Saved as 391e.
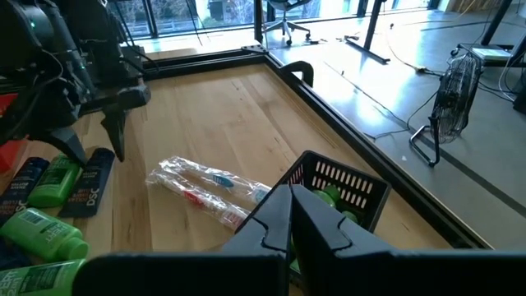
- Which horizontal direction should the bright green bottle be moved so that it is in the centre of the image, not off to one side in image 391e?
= right
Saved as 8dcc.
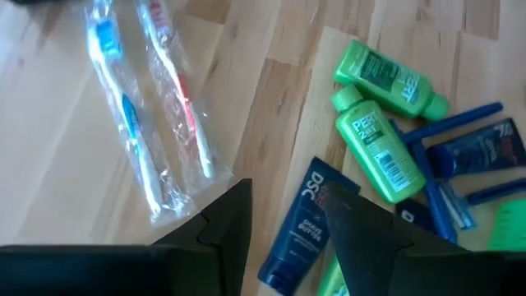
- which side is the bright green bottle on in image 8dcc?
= right
